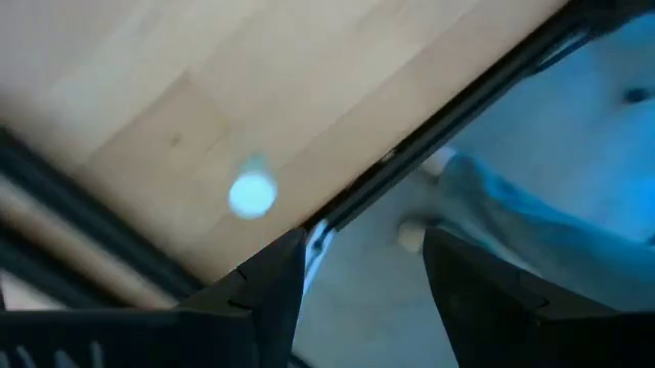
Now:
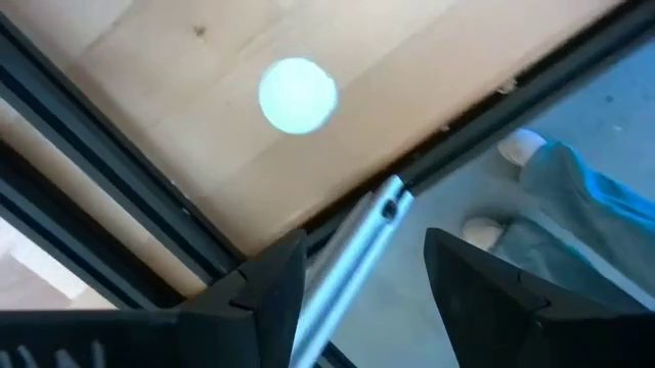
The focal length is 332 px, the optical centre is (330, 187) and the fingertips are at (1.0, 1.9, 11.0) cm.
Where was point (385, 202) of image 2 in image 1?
[313, 241]
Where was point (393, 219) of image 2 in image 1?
[321, 251]
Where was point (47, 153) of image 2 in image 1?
[52, 232]
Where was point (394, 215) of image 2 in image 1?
[320, 248]
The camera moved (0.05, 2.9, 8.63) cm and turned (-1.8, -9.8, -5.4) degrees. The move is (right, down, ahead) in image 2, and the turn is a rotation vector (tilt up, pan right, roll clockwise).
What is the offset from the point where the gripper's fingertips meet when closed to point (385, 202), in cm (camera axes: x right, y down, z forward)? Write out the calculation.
In image 1: (313, 241)
Lens distortion: small
Corrected for the turn = (313, 241) rotated by (1.8, 9.8, 5.4) degrees = (365, 231)
Shift in y = 231 - 202 = 29 px
Pixels from centre = 231 - 187 = 44 px
Depth = (focal length * move down - pixels from centre * move ahead) / shift = (332 * 2.9 - 44 * 8.63) / 29 = (962.8 - 379.72) / 29 = 583.08 / 29 = 20.1 cm
Right of the camera = (x - centre x) * depth / focal length = (385 - 330) * 20.1 / 332 = 3.3 cm
Down from the camera = (y - centre y) * depth / focal length = (202 - 187) * 20.1 / 332 = 0.9 cm
Offset = (right, down, depth) - fingertips = (3.3, 0.9, 20.1) - (1.0, 1.9, 11.0) = (2.3, -1.0, 9.1) cm
Between the fingers? no
